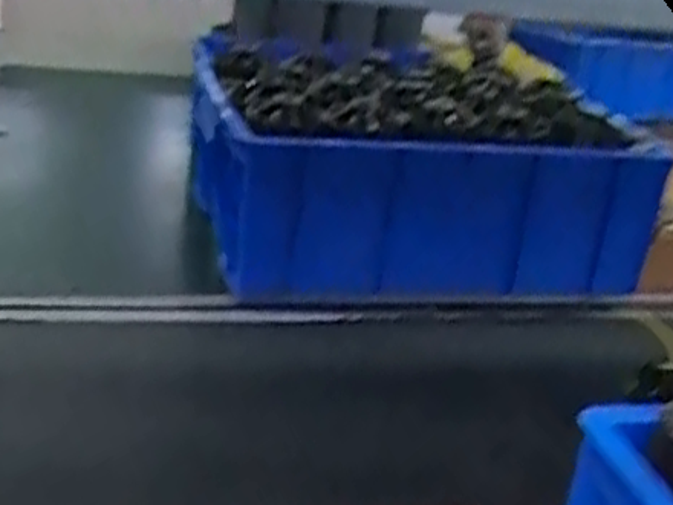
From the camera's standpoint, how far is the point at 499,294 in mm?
1123

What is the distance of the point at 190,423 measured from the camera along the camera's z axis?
3.001 feet

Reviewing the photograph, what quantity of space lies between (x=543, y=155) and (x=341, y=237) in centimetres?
24.9

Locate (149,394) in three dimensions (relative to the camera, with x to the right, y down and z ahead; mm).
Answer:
(-171, 129, 867)

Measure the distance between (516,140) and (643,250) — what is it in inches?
8.77

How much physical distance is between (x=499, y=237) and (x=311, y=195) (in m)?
0.228

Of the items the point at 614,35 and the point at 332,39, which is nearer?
the point at 332,39

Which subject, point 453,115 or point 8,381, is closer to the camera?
point 8,381

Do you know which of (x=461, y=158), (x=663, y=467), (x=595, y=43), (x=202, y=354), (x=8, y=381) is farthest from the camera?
(x=595, y=43)

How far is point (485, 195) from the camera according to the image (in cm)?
110.3

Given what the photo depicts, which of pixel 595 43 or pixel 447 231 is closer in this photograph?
pixel 447 231

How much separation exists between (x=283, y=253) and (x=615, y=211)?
392 mm

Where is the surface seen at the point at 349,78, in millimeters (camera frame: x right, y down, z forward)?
(15, -207, 1142)

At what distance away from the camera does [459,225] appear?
112.1 centimetres

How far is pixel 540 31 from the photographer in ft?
7.586

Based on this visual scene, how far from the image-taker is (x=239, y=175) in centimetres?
108.9

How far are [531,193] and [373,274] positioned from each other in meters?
0.210

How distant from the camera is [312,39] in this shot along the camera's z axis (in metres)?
1.823

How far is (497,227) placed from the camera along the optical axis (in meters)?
1.120

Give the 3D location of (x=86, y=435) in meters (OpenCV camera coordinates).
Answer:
(-0.222, 0.162, 0.839)

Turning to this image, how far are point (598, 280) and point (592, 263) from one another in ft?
0.080

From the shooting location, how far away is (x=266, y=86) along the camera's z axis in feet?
3.809

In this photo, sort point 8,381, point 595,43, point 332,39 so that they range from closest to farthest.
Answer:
point 8,381 < point 332,39 < point 595,43
